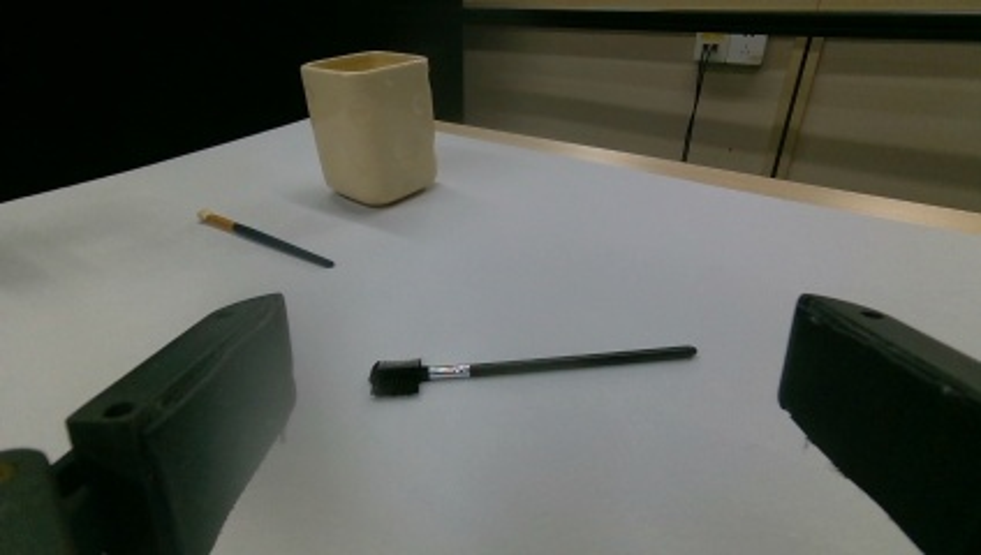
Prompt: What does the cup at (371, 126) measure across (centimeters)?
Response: 10.0 cm.

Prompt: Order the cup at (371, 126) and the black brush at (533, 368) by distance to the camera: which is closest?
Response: The black brush.

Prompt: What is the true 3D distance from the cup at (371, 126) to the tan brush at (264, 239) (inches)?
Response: 4.6 in.

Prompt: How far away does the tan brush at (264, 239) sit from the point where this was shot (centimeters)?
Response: 37.8 cm.

